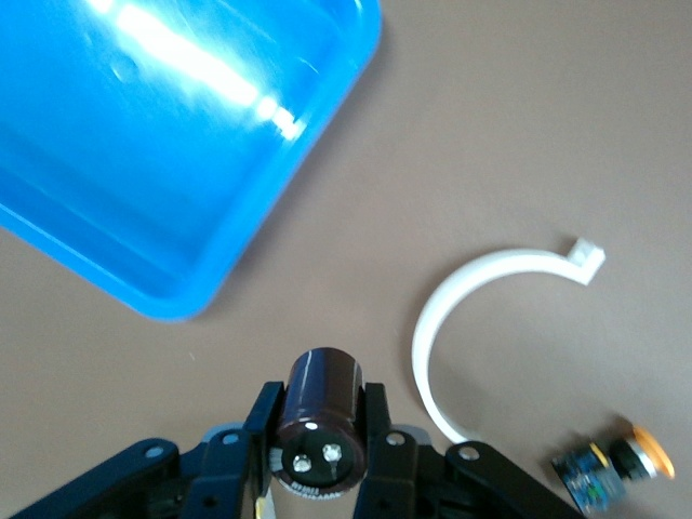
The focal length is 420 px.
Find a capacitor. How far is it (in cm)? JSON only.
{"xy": [318, 453], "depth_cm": 12.5}
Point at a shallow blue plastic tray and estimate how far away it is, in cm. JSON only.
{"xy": [159, 119], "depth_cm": 29.3}
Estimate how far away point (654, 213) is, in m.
0.310
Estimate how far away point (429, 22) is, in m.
0.283
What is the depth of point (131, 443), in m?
0.341
